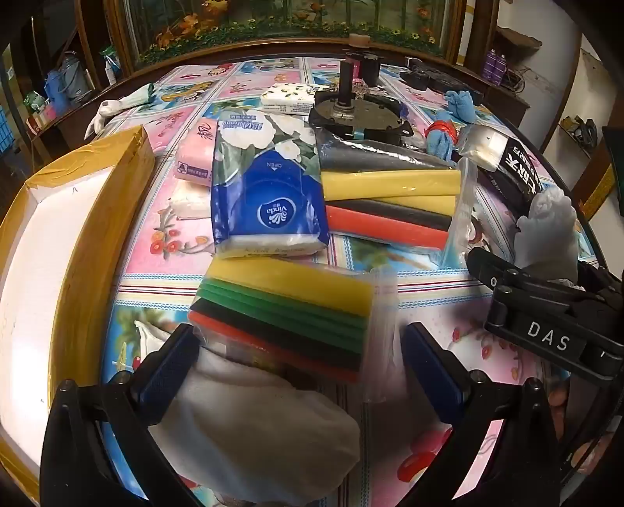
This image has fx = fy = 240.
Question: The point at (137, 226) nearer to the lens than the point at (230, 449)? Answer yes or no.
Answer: no

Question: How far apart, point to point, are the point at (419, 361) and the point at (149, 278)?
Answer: 6.1 inches

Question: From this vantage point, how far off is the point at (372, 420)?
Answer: 3.5 inches

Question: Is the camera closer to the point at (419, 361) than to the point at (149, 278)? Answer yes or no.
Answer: yes

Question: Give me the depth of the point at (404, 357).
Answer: 4.1 inches

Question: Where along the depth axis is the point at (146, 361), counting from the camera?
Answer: 2.8 inches

